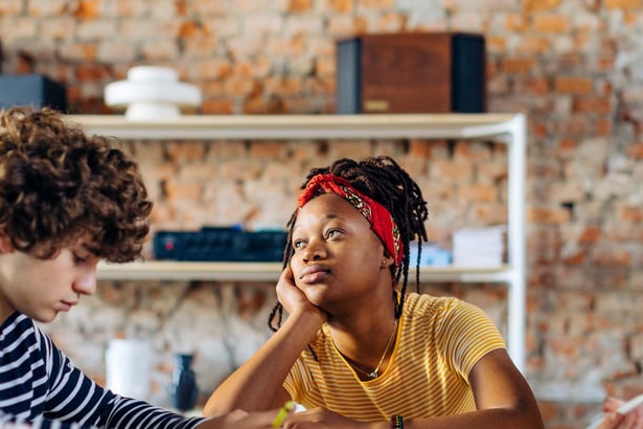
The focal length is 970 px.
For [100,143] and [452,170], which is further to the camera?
[452,170]

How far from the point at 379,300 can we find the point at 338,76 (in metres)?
1.61

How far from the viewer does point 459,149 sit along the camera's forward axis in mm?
3608

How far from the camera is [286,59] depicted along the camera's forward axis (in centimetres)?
371

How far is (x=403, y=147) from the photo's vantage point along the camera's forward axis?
142 inches

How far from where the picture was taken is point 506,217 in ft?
11.8

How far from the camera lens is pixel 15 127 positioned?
4.55 feet

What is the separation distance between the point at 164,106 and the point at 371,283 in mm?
1691

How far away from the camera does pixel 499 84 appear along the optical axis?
11.9 feet

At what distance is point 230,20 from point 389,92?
767 mm

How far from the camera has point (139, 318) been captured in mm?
3681

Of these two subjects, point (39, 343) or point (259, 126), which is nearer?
point (39, 343)

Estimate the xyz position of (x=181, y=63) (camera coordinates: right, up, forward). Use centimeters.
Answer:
(-54, 59, 375)

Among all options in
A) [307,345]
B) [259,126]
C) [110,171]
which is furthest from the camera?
[259,126]

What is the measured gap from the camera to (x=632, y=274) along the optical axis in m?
3.54

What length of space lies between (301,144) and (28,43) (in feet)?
3.79

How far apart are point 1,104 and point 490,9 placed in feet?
6.00

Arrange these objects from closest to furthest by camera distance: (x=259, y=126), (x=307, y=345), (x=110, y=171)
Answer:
(x=110, y=171) < (x=307, y=345) < (x=259, y=126)

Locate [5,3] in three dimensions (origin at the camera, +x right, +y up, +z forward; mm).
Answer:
(-1242, 829, 3796)

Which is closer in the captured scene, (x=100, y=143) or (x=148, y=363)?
(x=100, y=143)

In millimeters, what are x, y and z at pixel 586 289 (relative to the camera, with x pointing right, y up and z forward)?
(975, -275, 3554)

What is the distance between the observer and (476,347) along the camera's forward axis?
6.04ft

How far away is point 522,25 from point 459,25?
0.24 metres
